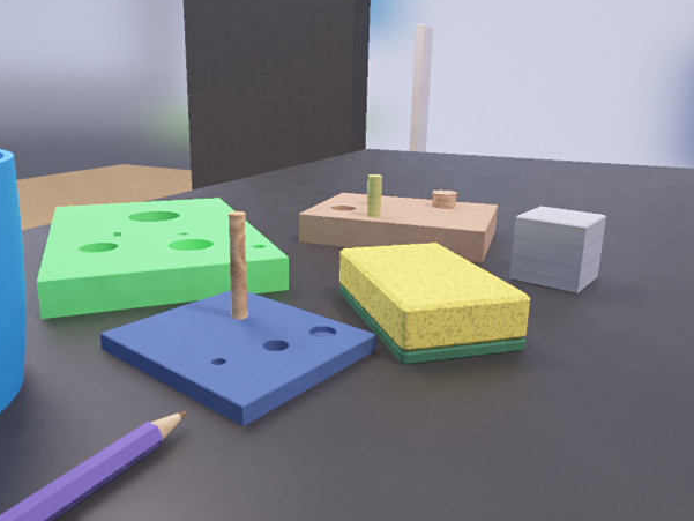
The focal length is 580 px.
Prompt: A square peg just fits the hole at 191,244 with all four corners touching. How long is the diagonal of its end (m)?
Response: 0.029 m.

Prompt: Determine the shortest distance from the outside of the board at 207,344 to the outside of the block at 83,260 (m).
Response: 0.009 m.

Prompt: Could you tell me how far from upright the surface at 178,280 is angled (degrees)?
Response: 0°.

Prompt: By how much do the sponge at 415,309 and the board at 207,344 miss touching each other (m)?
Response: 0.005 m.

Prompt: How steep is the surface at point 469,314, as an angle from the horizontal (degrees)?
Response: 90°.

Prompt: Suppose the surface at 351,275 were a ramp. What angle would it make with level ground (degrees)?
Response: 90°.

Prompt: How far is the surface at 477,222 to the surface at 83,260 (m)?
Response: 0.275 m.

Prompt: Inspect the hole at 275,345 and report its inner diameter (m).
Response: 0.012 m.

